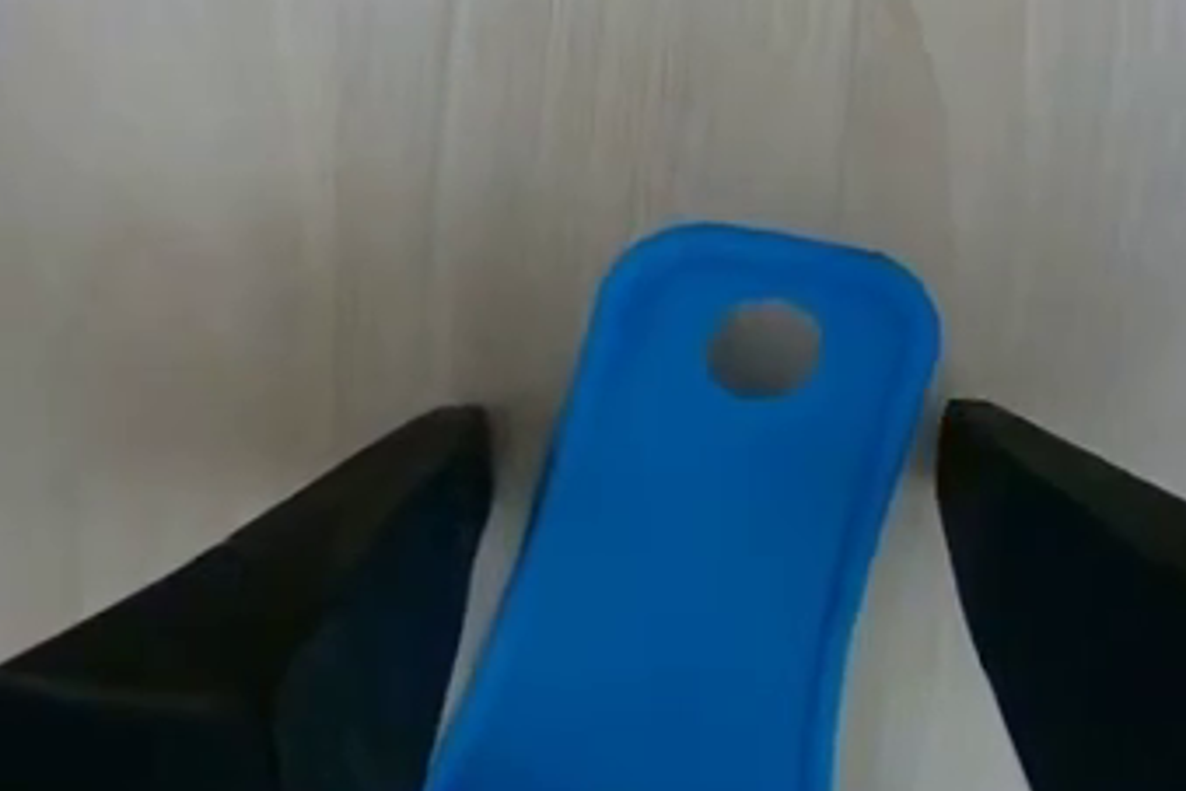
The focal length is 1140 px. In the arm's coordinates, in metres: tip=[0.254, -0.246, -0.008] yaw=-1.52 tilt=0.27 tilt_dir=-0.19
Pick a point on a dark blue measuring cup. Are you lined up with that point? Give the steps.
Dark blue measuring cup: pixel (638, 747)
Where the gripper would land: (702, 444)
Gap right in the picture ≈ -0.007 m
Gap up in the picture ≈ -0.026 m
Picture right, in the arm's axes = (cos(yaw), sin(yaw)) = (cos(-1.52), sin(-1.52)) = (0.051, -0.999)
Picture up, in the arm's axes = (-sin(yaw), cos(yaw)) = (0.999, 0.051)
Move = gap right × picture right + gap up × picture up = -0.007 × (0.051, -0.999) + (-0.026) × (0.999, 0.051) = (-0.026, 0.006) m
New position = tip + move = (0.254, -0.246) + (-0.026, 0.006) = (0.228, -0.240) m
Length of the move = √((-0.026)² + 0.006²) = 0.027 m
Lined up (within 0.02 m)? 0.027 ≥ 0.02, so no
